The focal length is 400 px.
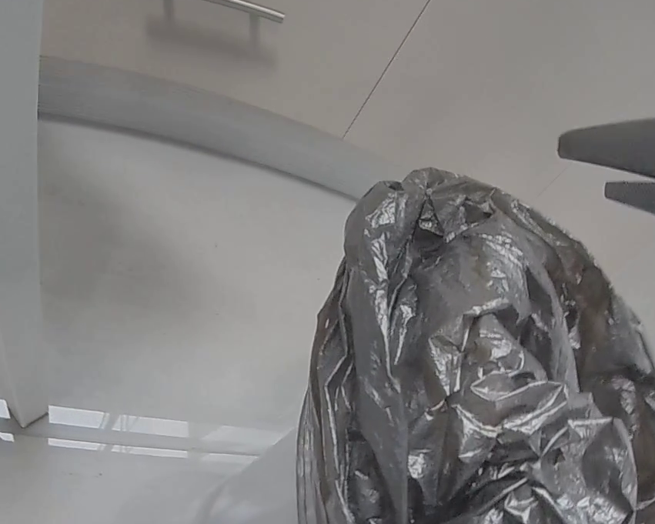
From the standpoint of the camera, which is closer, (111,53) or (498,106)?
(111,53)

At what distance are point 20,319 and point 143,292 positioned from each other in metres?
0.22

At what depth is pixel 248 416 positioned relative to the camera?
1.097 ft

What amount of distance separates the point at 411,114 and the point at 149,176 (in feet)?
1.19

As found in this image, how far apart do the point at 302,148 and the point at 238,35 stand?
0.713 ft

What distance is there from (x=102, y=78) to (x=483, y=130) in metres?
0.53

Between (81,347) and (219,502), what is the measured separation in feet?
0.58

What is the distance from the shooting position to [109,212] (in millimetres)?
415

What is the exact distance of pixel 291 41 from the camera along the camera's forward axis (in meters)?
0.48

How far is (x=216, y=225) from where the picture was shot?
0.49 m

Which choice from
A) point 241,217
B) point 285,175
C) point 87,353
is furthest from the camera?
point 285,175

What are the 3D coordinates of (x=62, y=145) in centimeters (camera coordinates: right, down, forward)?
(-32.9, -17.7, 46.0)

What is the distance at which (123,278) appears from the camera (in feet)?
1.19

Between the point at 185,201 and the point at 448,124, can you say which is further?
the point at 448,124

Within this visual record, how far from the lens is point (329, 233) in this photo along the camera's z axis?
623mm

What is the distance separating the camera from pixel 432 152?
638mm

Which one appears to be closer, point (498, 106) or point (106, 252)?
point (106, 252)

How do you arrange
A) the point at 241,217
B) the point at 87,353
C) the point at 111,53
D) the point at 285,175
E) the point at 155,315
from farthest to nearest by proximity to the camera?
the point at 285,175 → the point at 241,217 → the point at 111,53 → the point at 155,315 → the point at 87,353

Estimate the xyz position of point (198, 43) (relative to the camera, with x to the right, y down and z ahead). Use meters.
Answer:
(-0.130, -0.262, 0.446)

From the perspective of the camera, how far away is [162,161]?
1.756 ft

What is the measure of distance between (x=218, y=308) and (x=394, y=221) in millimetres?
310

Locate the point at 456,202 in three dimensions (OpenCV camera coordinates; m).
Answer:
(0.047, -0.022, 0.154)

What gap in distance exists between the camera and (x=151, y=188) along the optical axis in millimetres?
481
